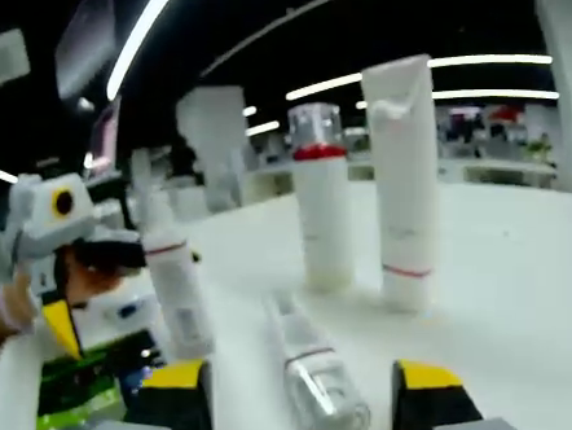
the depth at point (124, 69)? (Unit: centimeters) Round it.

Around 277 cm

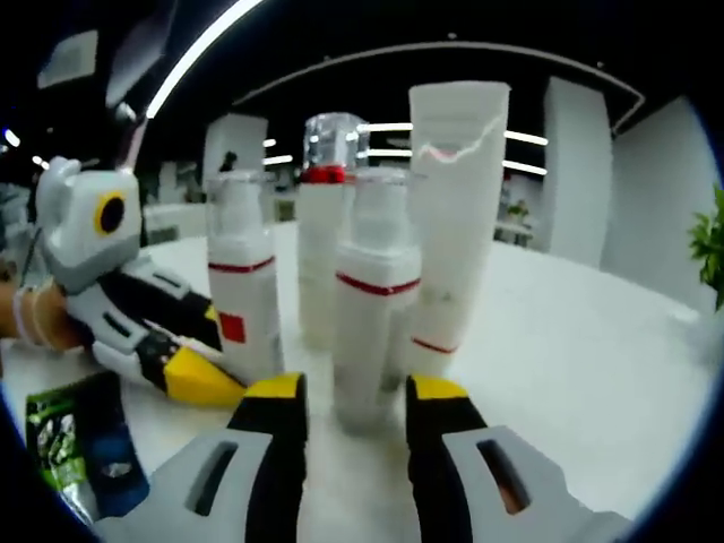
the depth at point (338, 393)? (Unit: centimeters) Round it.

Around 11 cm

